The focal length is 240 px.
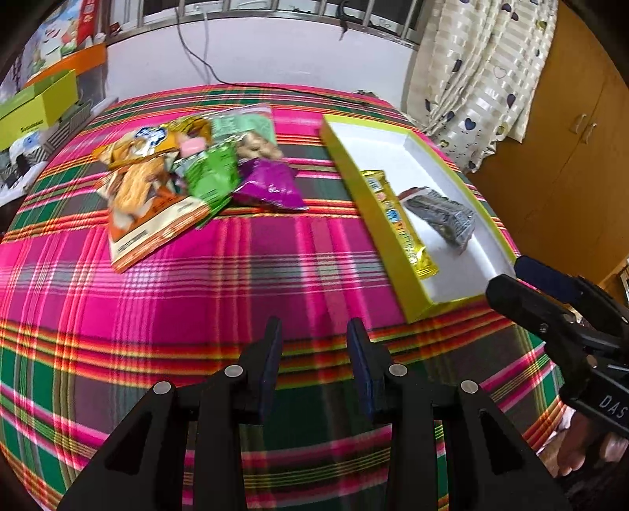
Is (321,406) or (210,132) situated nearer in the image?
(321,406)

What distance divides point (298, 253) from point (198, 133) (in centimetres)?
17.7

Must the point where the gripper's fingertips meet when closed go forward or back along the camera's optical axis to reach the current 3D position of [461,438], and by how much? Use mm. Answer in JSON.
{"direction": "back", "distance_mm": 83}

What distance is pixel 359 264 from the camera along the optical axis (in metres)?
0.190

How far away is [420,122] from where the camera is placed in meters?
0.670

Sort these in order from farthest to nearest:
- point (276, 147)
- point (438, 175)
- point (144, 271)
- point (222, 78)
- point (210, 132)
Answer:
point (222, 78)
point (438, 175)
point (276, 147)
point (210, 132)
point (144, 271)

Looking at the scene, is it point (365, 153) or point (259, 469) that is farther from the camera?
point (365, 153)

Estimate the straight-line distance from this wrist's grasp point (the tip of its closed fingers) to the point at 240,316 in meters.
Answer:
0.050

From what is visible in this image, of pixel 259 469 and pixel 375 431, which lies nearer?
pixel 259 469

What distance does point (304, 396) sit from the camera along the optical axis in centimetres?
12.7

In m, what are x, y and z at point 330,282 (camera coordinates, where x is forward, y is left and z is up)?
(0.176, -0.012, -0.013)

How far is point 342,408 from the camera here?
0.413 feet

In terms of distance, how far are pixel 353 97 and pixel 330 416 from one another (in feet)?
2.080

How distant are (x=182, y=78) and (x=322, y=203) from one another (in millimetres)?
715

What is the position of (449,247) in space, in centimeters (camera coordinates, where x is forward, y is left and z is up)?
(21.8, -13.9, 1.7)

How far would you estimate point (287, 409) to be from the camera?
0.396 ft

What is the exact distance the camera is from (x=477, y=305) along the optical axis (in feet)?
0.616

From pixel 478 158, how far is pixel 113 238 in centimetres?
112.3

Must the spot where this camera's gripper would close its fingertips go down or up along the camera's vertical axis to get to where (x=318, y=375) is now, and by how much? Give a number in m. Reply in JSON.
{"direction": "down", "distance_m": 0.033}

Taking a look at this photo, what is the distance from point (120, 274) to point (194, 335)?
8.3 cm

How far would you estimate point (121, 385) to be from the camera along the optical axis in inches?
4.04

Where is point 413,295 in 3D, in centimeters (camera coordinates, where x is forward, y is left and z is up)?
(15.5, -6.9, -2.1)

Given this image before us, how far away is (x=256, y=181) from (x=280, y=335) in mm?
124

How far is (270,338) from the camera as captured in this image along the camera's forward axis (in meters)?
0.099

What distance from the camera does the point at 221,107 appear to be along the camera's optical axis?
0.339 m

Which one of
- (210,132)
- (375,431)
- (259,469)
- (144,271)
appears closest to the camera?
(259,469)

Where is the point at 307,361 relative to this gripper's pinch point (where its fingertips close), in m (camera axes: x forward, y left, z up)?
(0.009, 0.003, -0.025)
